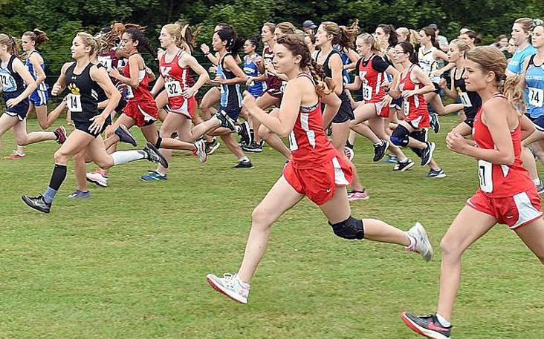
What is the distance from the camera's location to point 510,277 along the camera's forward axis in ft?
24.0

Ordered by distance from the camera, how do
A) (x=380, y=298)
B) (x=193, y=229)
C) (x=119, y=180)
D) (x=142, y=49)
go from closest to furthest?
(x=380, y=298), (x=193, y=229), (x=119, y=180), (x=142, y=49)

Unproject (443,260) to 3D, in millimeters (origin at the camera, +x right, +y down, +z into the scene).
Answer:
(1008, 538, 5746)

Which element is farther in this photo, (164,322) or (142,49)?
(142,49)

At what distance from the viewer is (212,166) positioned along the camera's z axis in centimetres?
1385

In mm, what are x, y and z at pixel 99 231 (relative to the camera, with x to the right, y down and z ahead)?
(-1589, 577, 9097)

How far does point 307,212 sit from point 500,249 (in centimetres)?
248

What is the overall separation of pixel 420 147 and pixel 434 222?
11.2 ft

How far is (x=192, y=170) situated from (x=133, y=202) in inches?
104

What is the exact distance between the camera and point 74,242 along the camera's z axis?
858cm

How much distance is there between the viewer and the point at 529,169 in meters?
10.1

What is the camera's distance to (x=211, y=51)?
2434 cm

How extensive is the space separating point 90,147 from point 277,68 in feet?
14.6

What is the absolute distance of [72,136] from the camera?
32.8ft

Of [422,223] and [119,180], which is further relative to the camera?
[119,180]

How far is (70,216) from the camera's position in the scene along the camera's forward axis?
9.87 meters

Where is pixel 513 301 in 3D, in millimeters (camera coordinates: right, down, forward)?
(1645, 900, 6629)

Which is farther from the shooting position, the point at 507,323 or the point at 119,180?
the point at 119,180

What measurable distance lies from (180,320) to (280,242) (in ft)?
8.16

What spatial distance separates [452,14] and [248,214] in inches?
696

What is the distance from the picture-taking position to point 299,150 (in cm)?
654

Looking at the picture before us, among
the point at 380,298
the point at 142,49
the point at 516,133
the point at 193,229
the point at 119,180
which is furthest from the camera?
the point at 142,49

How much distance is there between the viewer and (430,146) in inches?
499
